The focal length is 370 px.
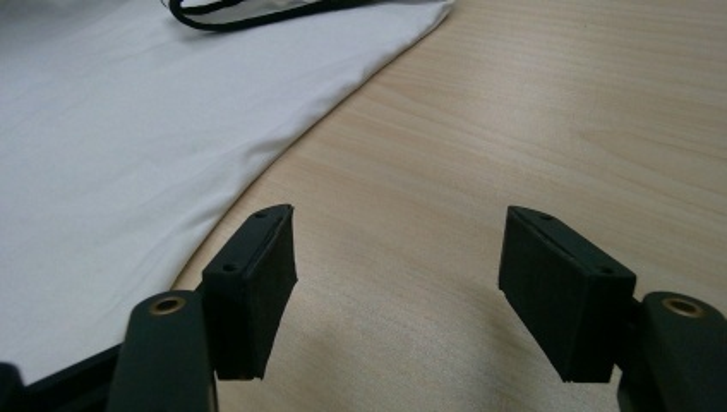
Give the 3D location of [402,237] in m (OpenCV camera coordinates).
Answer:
(0.015, 0.011, 0.136)

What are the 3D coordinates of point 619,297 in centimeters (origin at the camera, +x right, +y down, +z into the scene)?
(4.5, 1.6, 6.5)

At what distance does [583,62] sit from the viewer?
0.621 ft

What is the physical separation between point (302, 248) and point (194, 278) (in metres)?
0.040

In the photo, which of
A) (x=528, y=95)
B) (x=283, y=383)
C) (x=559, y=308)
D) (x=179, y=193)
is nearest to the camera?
(x=559, y=308)

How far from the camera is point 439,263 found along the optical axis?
0.129 m

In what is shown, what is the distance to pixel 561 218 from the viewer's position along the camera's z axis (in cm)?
13.5

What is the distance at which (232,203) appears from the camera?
154 mm

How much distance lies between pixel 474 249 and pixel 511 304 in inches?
1.57

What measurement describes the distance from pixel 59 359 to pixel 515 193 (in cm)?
16.8

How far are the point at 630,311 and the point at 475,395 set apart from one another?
0.175 ft

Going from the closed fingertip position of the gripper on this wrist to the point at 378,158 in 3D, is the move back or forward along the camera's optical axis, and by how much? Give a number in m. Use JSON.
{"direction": "forward", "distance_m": 0.050}

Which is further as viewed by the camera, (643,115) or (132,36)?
(132,36)

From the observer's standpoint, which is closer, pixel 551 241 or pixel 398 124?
pixel 551 241

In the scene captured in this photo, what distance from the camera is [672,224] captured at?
130mm

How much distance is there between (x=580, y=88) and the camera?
178mm

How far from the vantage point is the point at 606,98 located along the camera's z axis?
0.172 m

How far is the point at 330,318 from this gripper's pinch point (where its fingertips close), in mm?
35

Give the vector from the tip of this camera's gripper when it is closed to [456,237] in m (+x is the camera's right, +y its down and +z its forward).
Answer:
(0.025, 0.003, 0.022)

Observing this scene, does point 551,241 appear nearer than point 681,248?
Yes

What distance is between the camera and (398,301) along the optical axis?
4.81 inches

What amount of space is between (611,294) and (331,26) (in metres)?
0.222

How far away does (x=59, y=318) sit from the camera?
128mm

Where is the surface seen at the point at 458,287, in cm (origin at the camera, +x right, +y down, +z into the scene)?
(3.2, 2.7, 12.3)

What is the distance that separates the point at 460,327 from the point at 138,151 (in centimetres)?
16.4

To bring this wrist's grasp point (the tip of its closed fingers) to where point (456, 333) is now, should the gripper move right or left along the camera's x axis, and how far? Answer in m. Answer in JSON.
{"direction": "right", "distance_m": 0.020}

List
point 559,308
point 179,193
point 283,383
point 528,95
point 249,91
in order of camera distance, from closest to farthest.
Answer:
point 559,308, point 283,383, point 179,193, point 528,95, point 249,91
